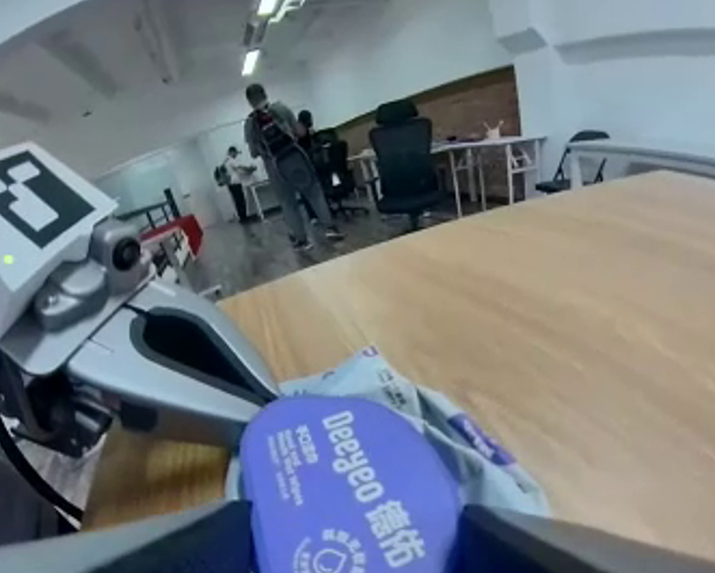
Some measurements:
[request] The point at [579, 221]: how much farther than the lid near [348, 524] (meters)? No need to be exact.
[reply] 0.3 m
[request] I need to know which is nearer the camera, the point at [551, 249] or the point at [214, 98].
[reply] the point at [551, 249]
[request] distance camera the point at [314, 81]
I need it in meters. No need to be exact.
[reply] 6.0 m
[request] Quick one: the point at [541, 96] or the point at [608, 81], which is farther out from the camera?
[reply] the point at [541, 96]
